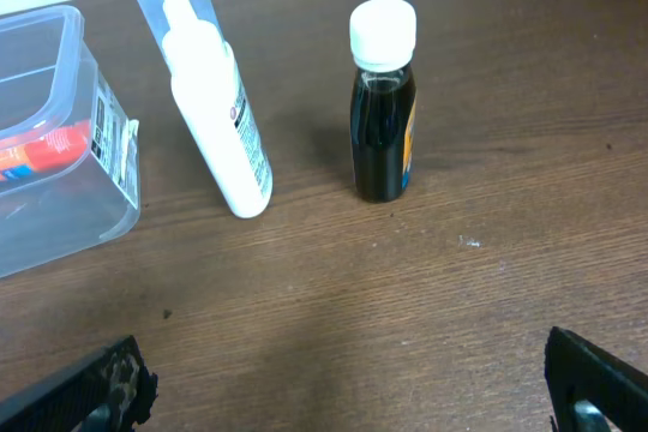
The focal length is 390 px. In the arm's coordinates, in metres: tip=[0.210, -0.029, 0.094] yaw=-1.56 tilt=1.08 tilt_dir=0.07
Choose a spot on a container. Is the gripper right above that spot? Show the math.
Container: pixel (45, 175)
Going straight down, the gripper lands at: (353, 426)
Error right in the picture: about -0.153 m
Error up in the picture: about 0.107 m
Picture right, in the arm's axes = (cos(yaw), sin(yaw)) = (cos(-1.56), sin(-1.56)) = (0.011, -1.000)
Picture up, in the arm's axes = (-sin(yaw), cos(yaw)) = (1.000, 0.011)
Move = error right * picture right + error up * picture up = -0.153 * (0.011, -1.000) + 0.107 * (1.000, 0.011) = (0.105, 0.154) m
Target = tip + move = (0.210, -0.029) + (0.105, 0.154) = (0.315, 0.125) m
Length of the move = sqrt(0.105^2 + 0.154^2) = 0.186 m
Lined up (within 0.02 m)? 0.186 >= 0.02, so no
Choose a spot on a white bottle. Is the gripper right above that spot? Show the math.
White bottle: pixel (207, 85)
Going straight down, the gripper lands at: (353, 426)
Error right in the picture: about -0.059 m
Error up in the picture: about 0.129 m
Picture right, in the arm's axes = (cos(yaw), sin(yaw)) = (cos(-1.56), sin(-1.56)) = (0.011, -1.000)
Picture up, in the arm's axes = (-sin(yaw), cos(yaw)) = (1.000, 0.011)
Move = error right * picture right + error up * picture up = -0.059 * (0.011, -1.000) + 0.129 * (1.000, 0.011) = (0.128, 0.060) m
Target = tip + move = (0.210, -0.029) + (0.128, 0.060) = (0.338, 0.031) m
Length of the move = sqrt(0.128^2 + 0.060^2) = 0.141 m
Lined up (within 0.02 m)? 0.141 >= 0.02, so no
